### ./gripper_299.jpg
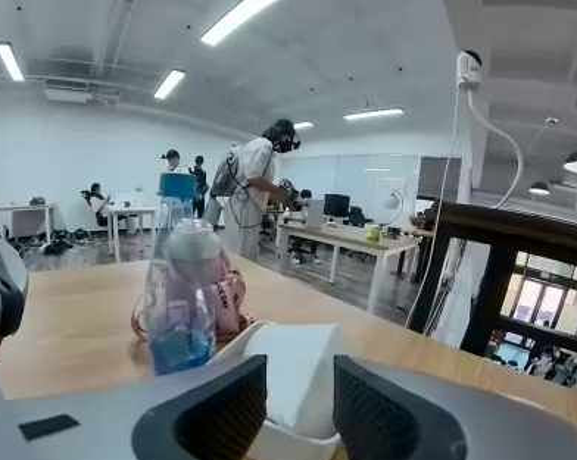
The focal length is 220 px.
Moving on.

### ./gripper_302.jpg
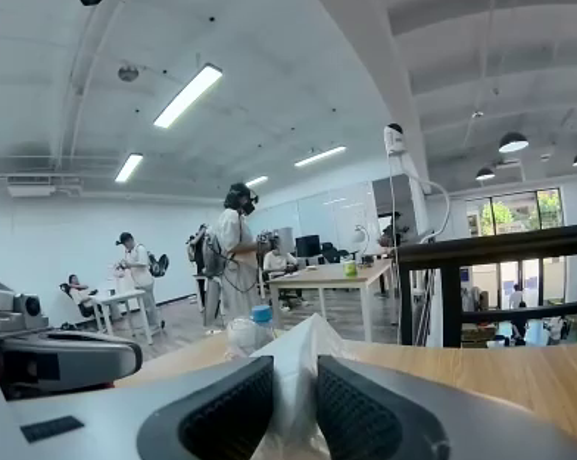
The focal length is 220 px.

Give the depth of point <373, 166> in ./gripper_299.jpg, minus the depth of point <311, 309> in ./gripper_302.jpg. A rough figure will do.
1.7m

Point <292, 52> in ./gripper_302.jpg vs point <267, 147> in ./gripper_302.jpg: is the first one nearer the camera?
Yep

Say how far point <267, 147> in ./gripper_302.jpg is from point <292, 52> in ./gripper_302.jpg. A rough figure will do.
About 3.0m

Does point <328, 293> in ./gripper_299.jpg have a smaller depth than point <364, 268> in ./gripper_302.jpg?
Nope

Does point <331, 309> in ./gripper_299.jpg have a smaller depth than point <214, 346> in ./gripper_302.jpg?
Yep

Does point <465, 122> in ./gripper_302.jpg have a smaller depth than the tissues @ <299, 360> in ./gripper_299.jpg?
Nope

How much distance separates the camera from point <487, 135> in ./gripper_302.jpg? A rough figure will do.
About 4.4m

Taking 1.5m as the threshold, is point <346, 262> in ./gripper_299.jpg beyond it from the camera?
Yep

